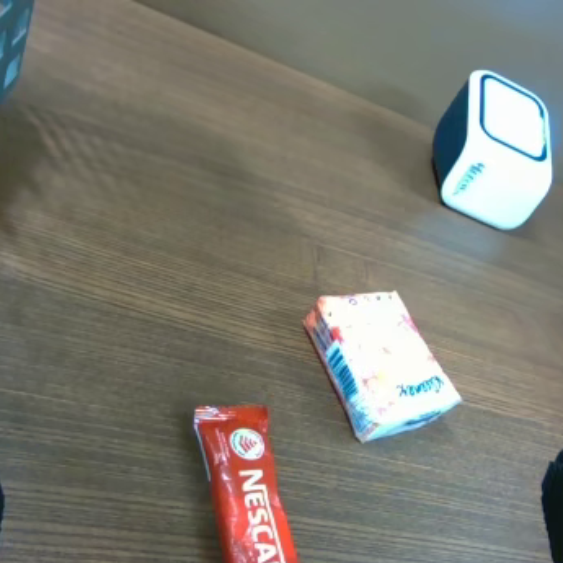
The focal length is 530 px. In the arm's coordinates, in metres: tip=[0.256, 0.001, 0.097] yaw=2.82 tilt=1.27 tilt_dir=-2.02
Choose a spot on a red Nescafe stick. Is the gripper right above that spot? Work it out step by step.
Red Nescafe stick: pixel (261, 562)
Where the gripper would land: below the picture
Error right in the picture: about 0.038 m
Error up in the picture: about 0.021 m
Picture right, in the arm's axes = (cos(yaw), sin(yaw)) = (cos(2.82), sin(2.82)) = (-0.949, 0.316)
Picture up, in the arm's axes = (-sin(yaw), cos(yaw)) = (-0.316, -0.949)
Move = error right * picture right + error up * picture up = 0.038 * (-0.949, 0.316) + 0.021 * (-0.316, -0.949) = (-0.043, -0.008) m
Target = tip + move = (0.256, 0.001) + (-0.043, -0.008) = (0.213, -0.007) m
Distance to move = sqrt((-0.043)^2 + (-0.008)^2) = 0.044 m
Lined up (within 0.02 m)? 0.044 >= 0.02, so no
